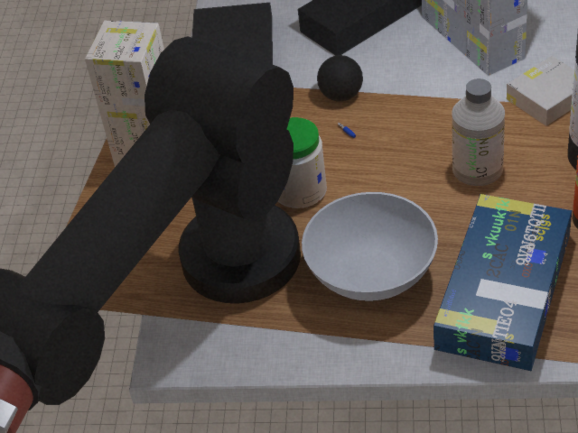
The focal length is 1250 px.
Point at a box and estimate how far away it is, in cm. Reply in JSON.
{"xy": [544, 90], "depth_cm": 161.6}
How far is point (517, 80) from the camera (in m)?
1.634
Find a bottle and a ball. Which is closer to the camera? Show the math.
Bottle: at (478, 135), depth ≈ 148.9 cm
Ball: at (340, 78), depth ≈ 163.9 cm
Compare the depths: 148.9 < 163.9
Answer: bottle
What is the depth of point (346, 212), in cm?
149.0
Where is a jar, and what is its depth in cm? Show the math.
Position in the image: (304, 166)
Edges: (300, 207), (311, 122)
Span in the image = sqrt((311 - 300)^2 + (207 - 122)^2) = 86 px
Real span ≈ 10.9 cm
Distance = focal length * real span / span in the image = 1250 * 10.9 / 86 = 158.4 cm
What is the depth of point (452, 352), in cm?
137.3
